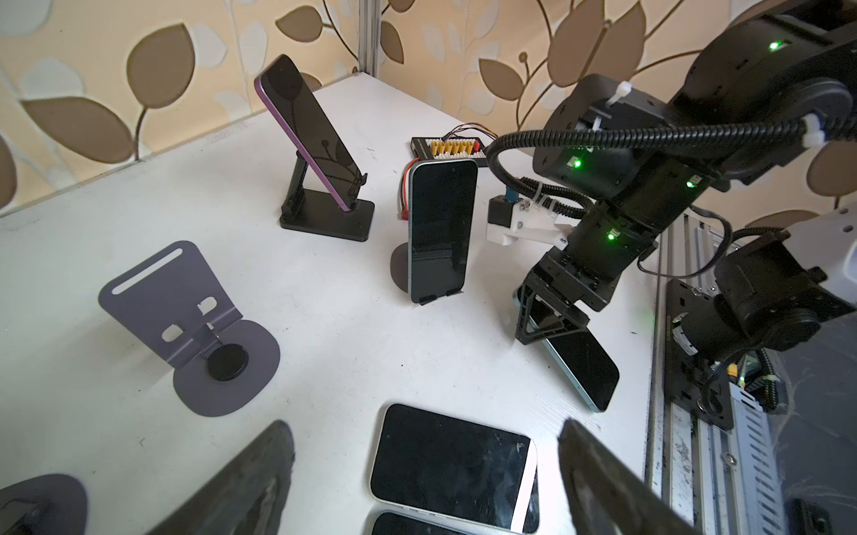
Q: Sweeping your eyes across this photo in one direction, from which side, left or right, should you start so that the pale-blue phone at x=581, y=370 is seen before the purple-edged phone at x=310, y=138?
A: Right.
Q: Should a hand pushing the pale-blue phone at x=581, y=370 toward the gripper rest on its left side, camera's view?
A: No.
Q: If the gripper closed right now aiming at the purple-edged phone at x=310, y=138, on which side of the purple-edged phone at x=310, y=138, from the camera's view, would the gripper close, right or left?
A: Right.
